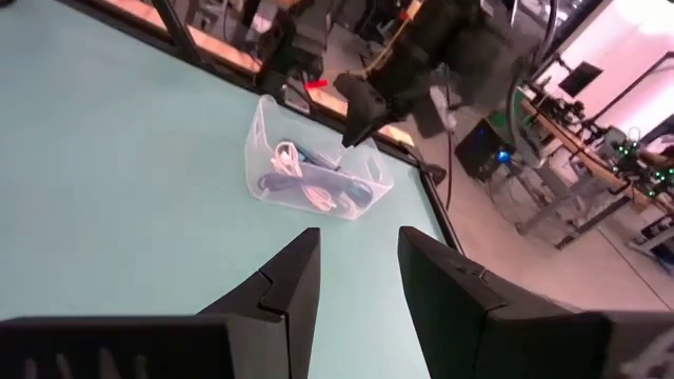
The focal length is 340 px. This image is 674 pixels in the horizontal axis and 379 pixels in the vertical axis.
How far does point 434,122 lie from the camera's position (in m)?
0.386

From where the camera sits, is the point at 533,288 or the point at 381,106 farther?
the point at 533,288

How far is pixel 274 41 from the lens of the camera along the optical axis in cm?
55.7

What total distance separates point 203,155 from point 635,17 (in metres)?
5.330

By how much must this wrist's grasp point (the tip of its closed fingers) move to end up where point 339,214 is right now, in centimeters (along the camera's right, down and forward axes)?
(-0.2, 1.9, 38.2)

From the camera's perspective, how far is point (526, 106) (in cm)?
354.4

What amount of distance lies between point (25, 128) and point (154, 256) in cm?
18.7

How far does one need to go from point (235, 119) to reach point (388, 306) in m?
0.351

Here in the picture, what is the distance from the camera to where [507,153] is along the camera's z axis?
3.266 meters

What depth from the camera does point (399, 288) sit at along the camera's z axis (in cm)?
45.4

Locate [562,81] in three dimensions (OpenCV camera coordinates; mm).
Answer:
(2456, -1135, 3650)

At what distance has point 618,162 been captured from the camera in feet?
9.234

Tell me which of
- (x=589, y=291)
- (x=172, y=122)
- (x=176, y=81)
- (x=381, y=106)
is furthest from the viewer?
(x=589, y=291)

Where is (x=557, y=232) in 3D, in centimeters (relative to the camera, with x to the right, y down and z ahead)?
(210.9, 42.1, 321.4)

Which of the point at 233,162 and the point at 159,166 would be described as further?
the point at 233,162

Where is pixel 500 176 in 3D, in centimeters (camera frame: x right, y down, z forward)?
(177.3, -11.9, 363.9)

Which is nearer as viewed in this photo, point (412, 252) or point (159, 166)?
point (412, 252)

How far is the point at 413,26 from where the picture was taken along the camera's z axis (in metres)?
0.355

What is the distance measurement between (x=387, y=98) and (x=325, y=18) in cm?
24.5

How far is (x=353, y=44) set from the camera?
4202 mm

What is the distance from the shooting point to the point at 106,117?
400 millimetres

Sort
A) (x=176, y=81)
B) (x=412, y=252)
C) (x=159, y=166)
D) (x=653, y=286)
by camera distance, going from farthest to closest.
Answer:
(x=653, y=286) > (x=176, y=81) > (x=159, y=166) > (x=412, y=252)

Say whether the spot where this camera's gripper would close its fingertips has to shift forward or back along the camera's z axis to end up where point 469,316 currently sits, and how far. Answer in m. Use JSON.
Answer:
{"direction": "back", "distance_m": 0.044}

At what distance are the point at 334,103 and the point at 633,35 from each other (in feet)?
15.360

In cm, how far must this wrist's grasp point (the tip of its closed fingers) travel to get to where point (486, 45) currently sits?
28.0

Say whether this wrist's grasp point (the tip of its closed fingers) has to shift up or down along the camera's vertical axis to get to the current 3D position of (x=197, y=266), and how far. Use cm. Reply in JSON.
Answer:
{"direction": "down", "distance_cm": 5.7}

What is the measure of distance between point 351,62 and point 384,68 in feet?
11.443
